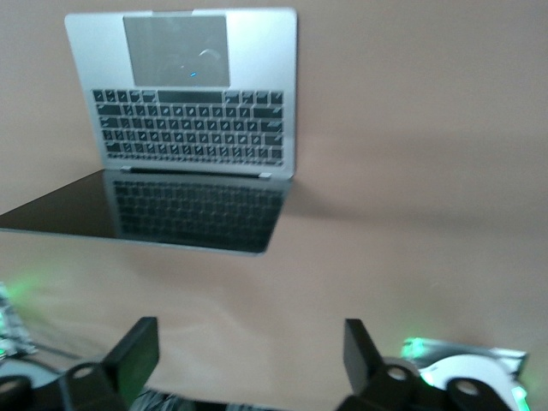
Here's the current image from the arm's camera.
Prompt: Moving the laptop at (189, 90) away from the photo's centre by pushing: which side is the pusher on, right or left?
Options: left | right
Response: right

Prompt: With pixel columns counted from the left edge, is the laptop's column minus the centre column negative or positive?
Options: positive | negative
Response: negative

